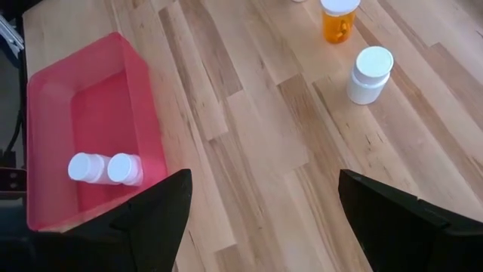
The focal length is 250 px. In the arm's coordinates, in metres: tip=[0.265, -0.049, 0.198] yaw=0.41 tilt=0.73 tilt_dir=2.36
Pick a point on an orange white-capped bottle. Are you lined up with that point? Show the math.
Orange white-capped bottle: at (343, 20)
Spot straight below the gripper: (307, 201)
Gap right in the picture ≈ 0.061 m
Gap up in the picture ≈ 0.207 m
Picture right, in the arm's axes = (cos(yaw), sin(yaw)) = (cos(0.41), sin(0.41)) = (0.917, 0.399)
Picture up, in the arm's axes = (-sin(yaw), cos(yaw)) = (-0.399, 0.917)
Move = gap right × picture right + gap up × picture up = 0.061 × (0.917, 0.399) + 0.207 × (-0.399, 0.917) = (-0.027, 0.214) m
Goal = tip + move = (0.265, -0.049) + (-0.027, 0.214) = (0.238, 0.165) m
Length of the move = √((-0.027)² + 0.214²) = 0.216 m
Lined up (within 0.02 m)? 0.216 ≥ 0.02, so no
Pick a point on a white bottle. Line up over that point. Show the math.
White bottle: at (374, 61)
Spot straight below the gripper: (307, 201)
Gap right in the picture ≈ 0.082 m
Gap up in the picture ≈ 0.133 m
Picture right, in the arm's axes = (cos(yaw), sin(yaw)) = (cos(0.41), sin(0.41)) = (0.917, 0.399)
Picture up, in the arm's axes = (-sin(yaw), cos(yaw)) = (-0.399, 0.917)
Move = gap right × picture right + gap up × picture up = 0.082 × (0.917, 0.399) + 0.133 × (-0.399, 0.917) = (0.022, 0.155) m
Goal = tip + move = (0.265, -0.049) + (0.022, 0.155) = (0.287, 0.106) m
Length of the move = √(0.022² + 0.155²) = 0.157 m
Lined up to begin with (within 0.02 m)? 0.157 ≥ 0.02, so no
